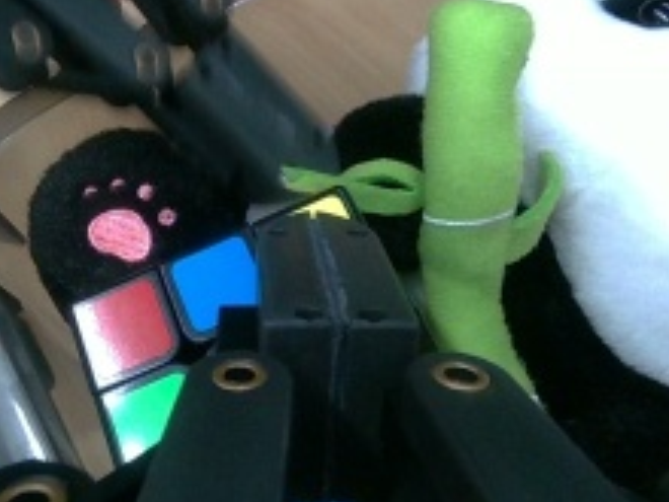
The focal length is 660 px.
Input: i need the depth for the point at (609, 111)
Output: roughly 141 mm
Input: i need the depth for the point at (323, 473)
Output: roughly 84 mm
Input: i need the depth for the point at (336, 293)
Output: roughly 85 mm
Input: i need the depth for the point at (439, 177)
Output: roughly 126 mm
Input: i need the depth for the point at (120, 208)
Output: roughly 139 mm
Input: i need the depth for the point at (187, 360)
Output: roughly 105 mm
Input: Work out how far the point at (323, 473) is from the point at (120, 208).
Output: roughly 80 mm
